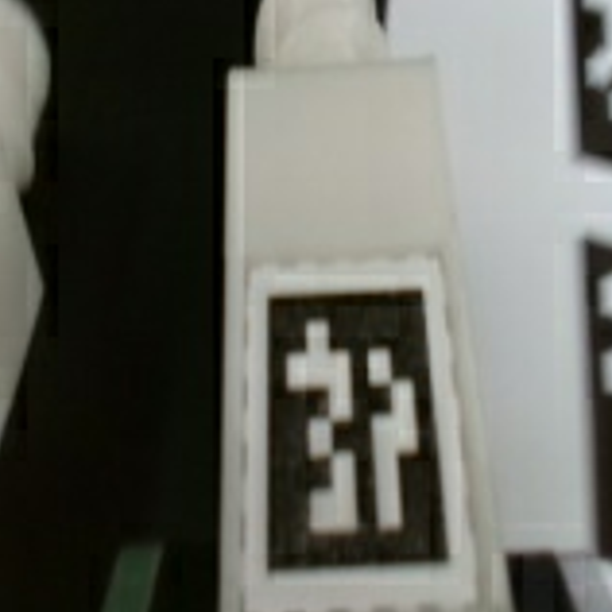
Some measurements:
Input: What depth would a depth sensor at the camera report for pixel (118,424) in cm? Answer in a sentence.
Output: The image puts pixel (118,424) at a depth of 13.5 centimetres.
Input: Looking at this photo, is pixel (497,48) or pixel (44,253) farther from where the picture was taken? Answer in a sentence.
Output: Checking pixel (497,48) against pixel (44,253), the farther from the camera turns out to be pixel (497,48).
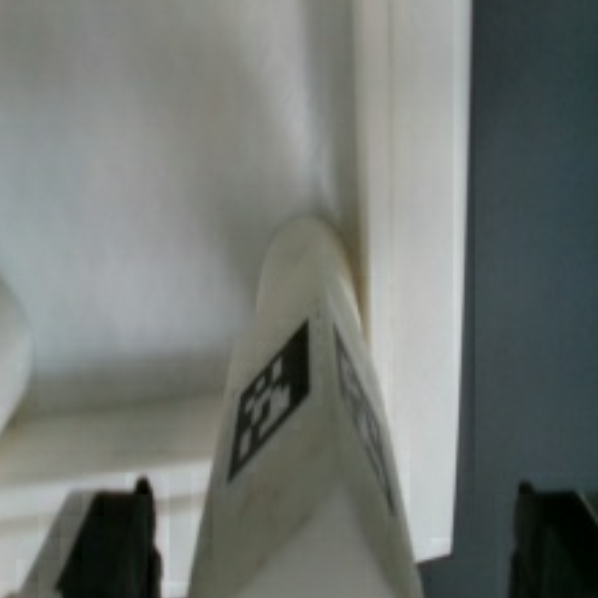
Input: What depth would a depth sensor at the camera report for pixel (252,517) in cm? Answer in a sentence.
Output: The image puts pixel (252,517) at a depth of 7.1 centimetres.
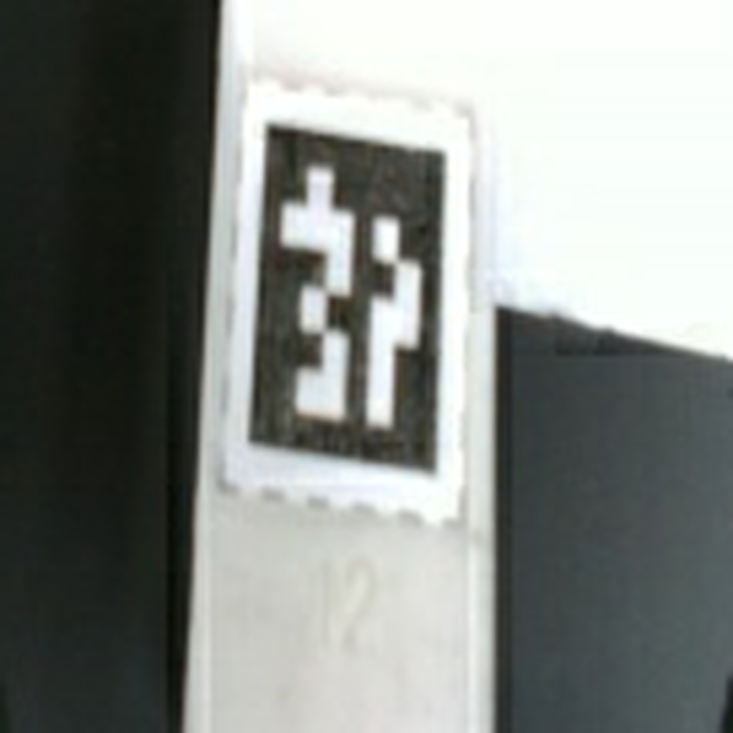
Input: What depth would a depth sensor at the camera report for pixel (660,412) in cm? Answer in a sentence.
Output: The image puts pixel (660,412) at a depth of 12.3 centimetres.
